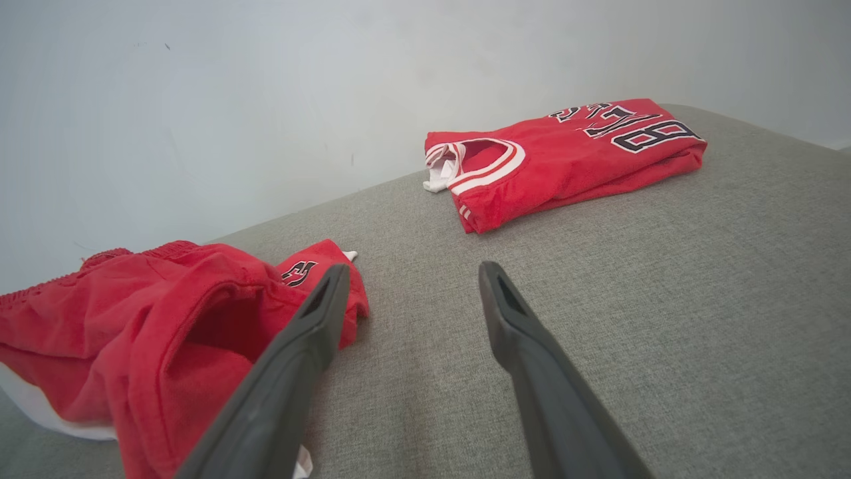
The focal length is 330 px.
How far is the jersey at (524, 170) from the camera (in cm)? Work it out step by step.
Physical size ≈ 22.6 cm
Opposite edges: (425, 188), (703, 139)
Size in the image = √((703 − 425)² + (188 − 139)²) = 282 px
Distance from the camera = focal length × physical size ÷ size in the image = 330 × 22.6 ÷ 282 = 26.4 cm
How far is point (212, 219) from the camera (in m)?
0.568
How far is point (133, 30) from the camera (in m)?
0.419
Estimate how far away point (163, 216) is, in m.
0.558
